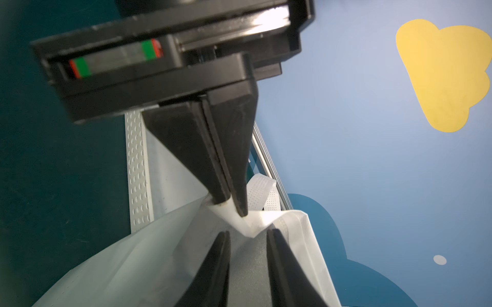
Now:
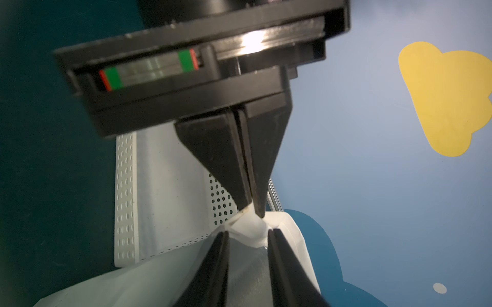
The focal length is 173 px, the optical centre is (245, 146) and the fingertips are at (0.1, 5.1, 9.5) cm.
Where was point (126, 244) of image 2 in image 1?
[141, 211]
